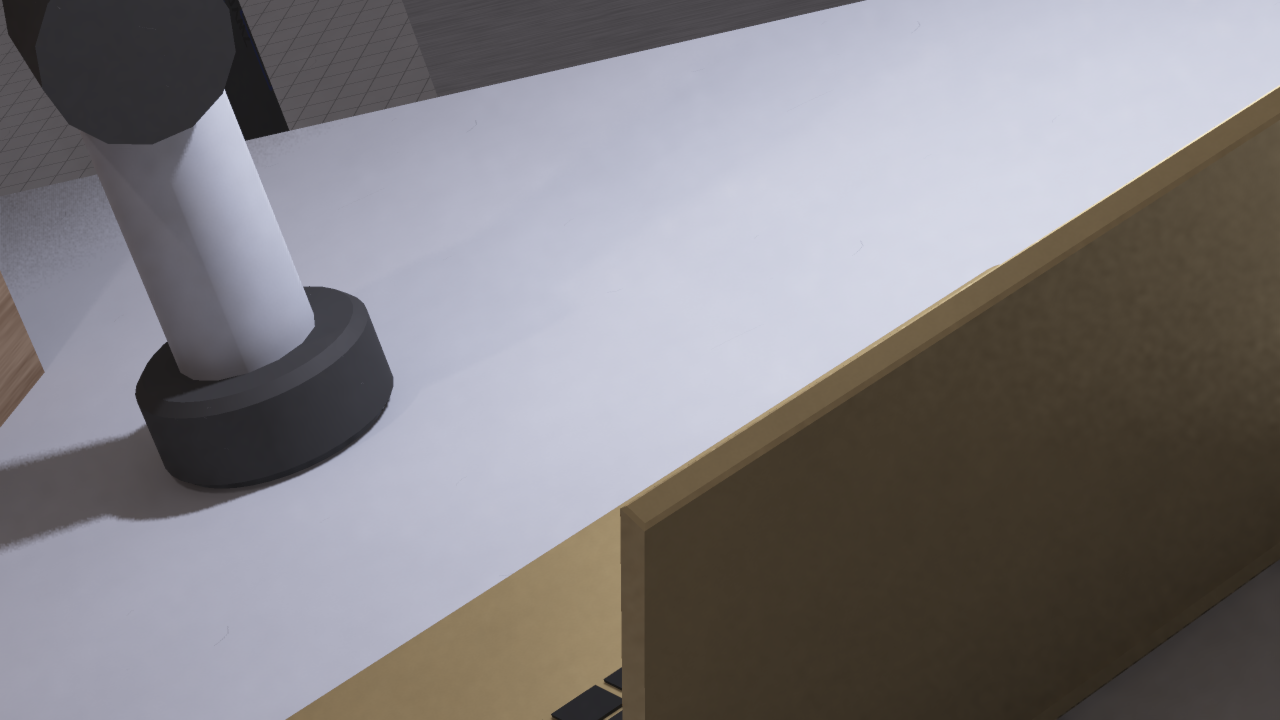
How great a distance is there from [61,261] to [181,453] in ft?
0.868

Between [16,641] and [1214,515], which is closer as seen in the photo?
[1214,515]

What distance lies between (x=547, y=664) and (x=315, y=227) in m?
0.420

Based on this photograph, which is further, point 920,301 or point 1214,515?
point 920,301

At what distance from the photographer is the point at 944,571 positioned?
864 millimetres

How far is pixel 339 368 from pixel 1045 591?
388 millimetres

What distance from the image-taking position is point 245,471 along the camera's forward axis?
1235 mm

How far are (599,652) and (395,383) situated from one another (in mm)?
258

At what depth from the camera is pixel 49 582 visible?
48.22 inches

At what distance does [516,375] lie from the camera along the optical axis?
1253 mm

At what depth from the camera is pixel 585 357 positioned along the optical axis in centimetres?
124.8

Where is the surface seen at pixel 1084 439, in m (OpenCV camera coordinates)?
(0.107, 0.019, 0.871)

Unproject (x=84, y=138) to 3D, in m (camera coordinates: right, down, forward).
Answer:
(-0.186, -0.074, 1.215)

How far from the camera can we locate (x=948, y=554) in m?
0.860

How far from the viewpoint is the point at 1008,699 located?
935mm

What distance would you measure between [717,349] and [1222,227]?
0.388 m

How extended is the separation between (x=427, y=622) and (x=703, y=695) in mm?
307

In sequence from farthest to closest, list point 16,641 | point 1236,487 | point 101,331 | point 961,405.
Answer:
1. point 101,331
2. point 16,641
3. point 1236,487
4. point 961,405

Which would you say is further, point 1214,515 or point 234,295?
point 234,295

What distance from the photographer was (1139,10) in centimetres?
136.3

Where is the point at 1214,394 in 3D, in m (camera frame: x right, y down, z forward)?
(0.143, 0.009, 0.905)

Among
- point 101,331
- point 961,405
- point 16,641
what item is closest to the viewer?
point 961,405

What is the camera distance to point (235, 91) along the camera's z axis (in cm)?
335.3
